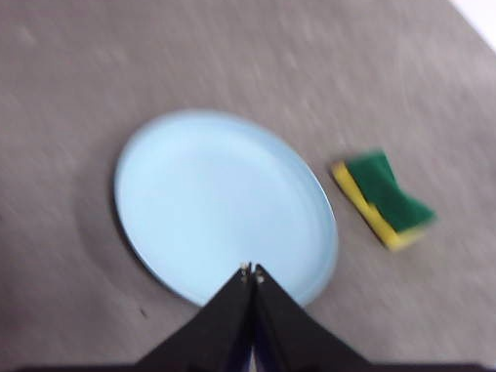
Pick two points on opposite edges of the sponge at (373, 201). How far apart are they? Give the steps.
True size ≈ 4.9 cm
Endpoints: (359, 213), (397, 184)
Size in pixels = sqrt((397 - 359)^2 + (213 - 184)^2) = 48 px
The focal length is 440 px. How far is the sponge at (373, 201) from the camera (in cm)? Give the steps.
Depth = focal length * true size / size in pixels = 440 * 4.9 / 48 = 44.9 cm
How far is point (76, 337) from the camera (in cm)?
29.0
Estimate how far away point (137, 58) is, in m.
0.467
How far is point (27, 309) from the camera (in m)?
0.287
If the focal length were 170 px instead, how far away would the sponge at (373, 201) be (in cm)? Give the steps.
Depth = focal length * true size / size in pixels = 170 * 4.9 / 48 = 17.4 cm
